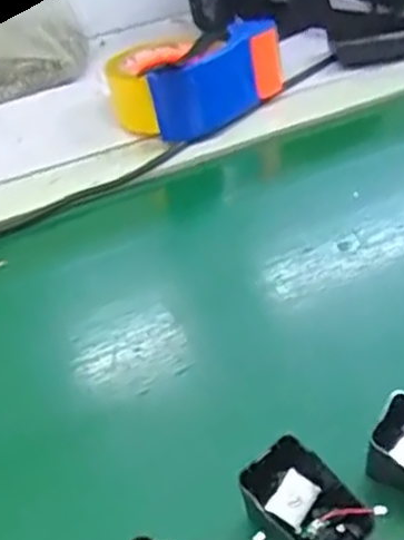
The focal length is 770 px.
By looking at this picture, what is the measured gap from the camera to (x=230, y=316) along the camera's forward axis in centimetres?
80.0

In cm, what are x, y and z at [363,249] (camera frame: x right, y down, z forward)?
(12.2, -1.5, 57.7)

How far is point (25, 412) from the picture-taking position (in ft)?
2.472

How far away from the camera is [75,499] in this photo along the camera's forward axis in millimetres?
757

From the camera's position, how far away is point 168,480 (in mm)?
787

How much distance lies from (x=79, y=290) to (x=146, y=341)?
0.085 meters

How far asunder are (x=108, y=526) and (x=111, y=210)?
313 millimetres

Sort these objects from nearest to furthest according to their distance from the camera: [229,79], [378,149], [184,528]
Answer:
1. [229,79]
2. [184,528]
3. [378,149]

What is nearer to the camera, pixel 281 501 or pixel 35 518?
pixel 281 501

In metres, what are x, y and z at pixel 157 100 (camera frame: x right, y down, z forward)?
(-0.036, -0.142, 0.685)

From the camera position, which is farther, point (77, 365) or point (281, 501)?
point (77, 365)

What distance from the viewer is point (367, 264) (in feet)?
1.853

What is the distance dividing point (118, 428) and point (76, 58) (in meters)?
0.375

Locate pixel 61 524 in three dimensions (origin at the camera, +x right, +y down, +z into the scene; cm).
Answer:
(-13.9, 25.1, 74.6)

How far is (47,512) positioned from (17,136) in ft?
1.182

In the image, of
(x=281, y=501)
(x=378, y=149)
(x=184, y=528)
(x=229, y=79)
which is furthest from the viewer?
(x=378, y=149)

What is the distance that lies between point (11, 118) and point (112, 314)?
0.682ft

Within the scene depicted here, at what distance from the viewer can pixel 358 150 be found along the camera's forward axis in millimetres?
953

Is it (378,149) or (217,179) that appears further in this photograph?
(378,149)

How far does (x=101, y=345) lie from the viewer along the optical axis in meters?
0.783

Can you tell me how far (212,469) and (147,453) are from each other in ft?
0.231

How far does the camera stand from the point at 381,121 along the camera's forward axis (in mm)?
938

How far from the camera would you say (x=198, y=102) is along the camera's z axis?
0.714 metres
